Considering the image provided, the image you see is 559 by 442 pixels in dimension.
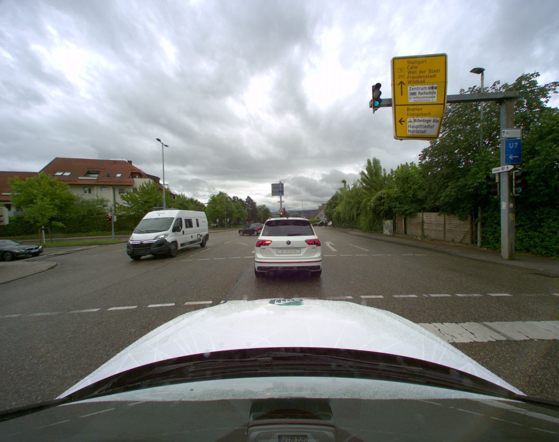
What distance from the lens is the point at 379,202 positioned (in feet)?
62.0

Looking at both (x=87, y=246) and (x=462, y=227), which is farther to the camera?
(x=87, y=246)

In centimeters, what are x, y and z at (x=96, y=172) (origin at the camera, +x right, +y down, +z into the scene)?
(-3511, -882, 3929)

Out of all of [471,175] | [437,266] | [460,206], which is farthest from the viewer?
[460,206]

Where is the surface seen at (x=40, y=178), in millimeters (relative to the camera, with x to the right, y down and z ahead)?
(-36602, -6094, 31538)

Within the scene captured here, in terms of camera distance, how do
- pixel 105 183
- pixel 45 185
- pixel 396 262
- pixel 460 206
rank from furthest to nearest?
pixel 105 183, pixel 45 185, pixel 460 206, pixel 396 262

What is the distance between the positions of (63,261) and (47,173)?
38798 millimetres

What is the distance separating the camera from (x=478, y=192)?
10.5 metres

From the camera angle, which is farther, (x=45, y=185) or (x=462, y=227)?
(x=45, y=185)

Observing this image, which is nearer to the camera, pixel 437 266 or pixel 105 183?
pixel 437 266

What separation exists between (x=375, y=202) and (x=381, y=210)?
5.69 ft

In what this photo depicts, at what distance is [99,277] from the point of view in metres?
6.62

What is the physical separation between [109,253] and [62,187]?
92.7 ft

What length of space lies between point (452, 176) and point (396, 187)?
937cm

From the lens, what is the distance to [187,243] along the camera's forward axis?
12.0 m

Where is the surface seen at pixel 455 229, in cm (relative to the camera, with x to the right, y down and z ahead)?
(1021, 57, 1242)

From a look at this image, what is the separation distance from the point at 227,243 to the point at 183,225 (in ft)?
15.9

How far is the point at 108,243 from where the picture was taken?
20921mm

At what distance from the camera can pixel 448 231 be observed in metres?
14.7

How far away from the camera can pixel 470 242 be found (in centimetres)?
1139

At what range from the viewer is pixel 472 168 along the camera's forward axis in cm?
969

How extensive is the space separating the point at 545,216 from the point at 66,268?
19.6 metres

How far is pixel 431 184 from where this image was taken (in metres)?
13.1
